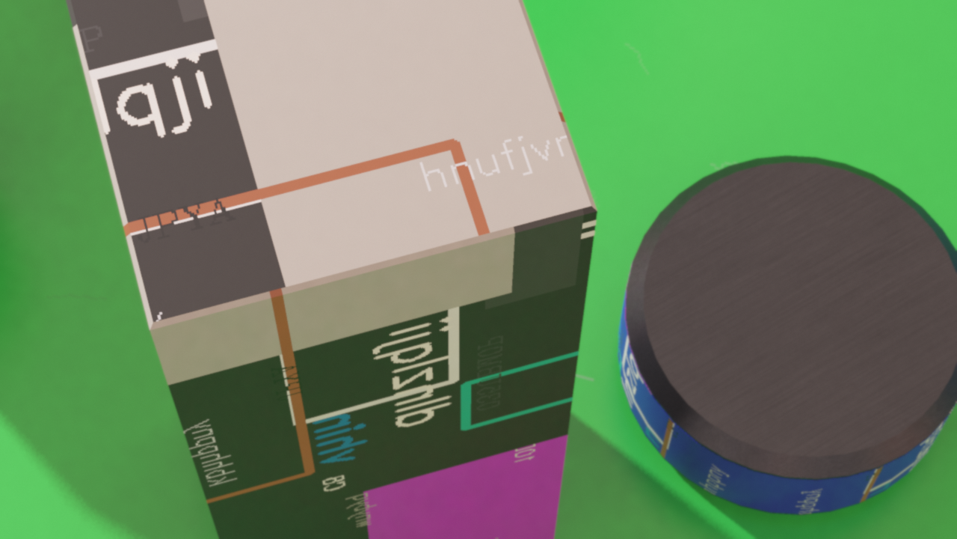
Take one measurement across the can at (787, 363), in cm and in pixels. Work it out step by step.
True size ≈ 8.8 cm
Opposite edges: (787, 155), (787, 513)
Size in the image = 513 - 155 = 358 px
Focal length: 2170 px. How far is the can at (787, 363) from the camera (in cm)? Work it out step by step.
Depth = focal length · true size / size in the image = 2170 · 8.8 / 358 = 53.3 cm
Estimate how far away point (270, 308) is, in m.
0.339
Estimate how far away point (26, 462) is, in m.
0.539
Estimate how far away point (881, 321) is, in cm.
51.9
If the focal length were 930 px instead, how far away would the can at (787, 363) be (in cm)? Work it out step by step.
Depth = focal length · true size / size in the image = 930 · 8.8 / 358 = 22.9 cm
